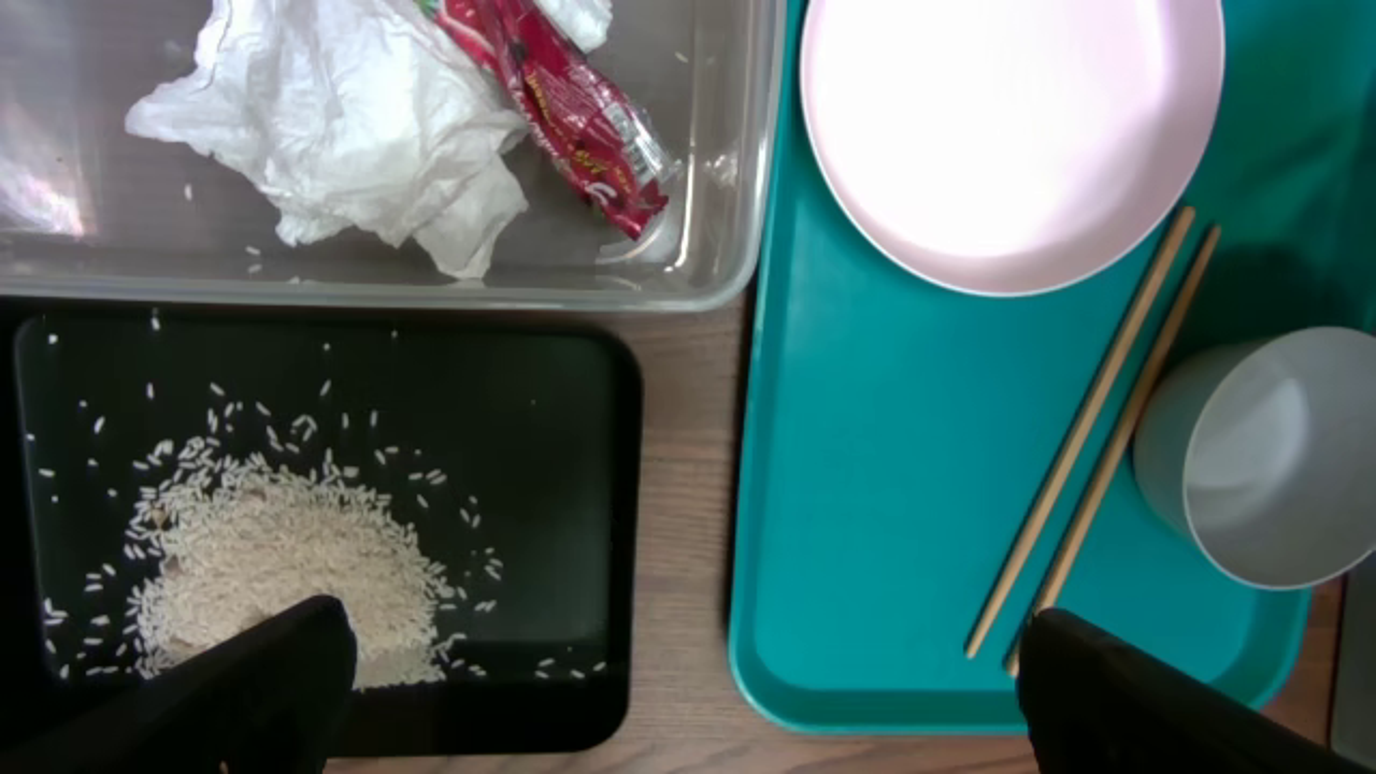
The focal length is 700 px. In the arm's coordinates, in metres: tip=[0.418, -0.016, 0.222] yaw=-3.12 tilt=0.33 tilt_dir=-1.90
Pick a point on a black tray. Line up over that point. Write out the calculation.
Black tray: pixel (512, 400)
Where the gripper would land: (629, 393)
Offset right in the picture: about -0.052 m
Offset up in the picture: about -0.003 m
Picture right, in the arm's axes = (cos(yaw), sin(yaw)) = (cos(-3.12), sin(-3.12)) = (-1.000, -0.022)
Picture up, in the arm's axes = (-sin(yaw), cos(yaw)) = (0.022, -1.000)
Move = offset right * picture right + offset up * picture up = -0.052 * (-1.000, -0.022) + (-0.003) * (0.022, -1.000) = (0.052, 0.004) m
Goal = tip + move = (0.418, -0.016) + (0.052, 0.004) = (0.470, -0.012) m
Length of the move = sqrt(0.052^2 + 0.004^2) = 0.052 m
Already lined up (within 0.02 m)? 0.052 >= 0.02, so no
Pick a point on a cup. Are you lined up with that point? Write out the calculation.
Cup: pixel (1254, 448)
Where the gripper would land: (629, 393)
Offset right in the picture: about 0.314 m
Offset up in the picture: about -0.030 m
Picture right, in the arm's axes = (cos(yaw), sin(yaw)) = (cos(-3.12), sin(-3.12)) = (-1.000, -0.022)
Picture up, in the arm's axes = (-sin(yaw), cos(yaw)) = (0.022, -1.000)
Move = offset right * picture right + offset up * picture up = 0.314 * (-1.000, -0.022) + (-0.030) * (0.022, -1.000) = (-0.315, 0.023) m
Goal = tip + move = (0.418, -0.016) + (-0.315, 0.023) = (0.103, 0.007) m
Length of the move = sqrt((-0.315)^2 + 0.023^2) = 0.316 m
Lined up (within 0.02 m)? 0.316 >= 0.02, so no
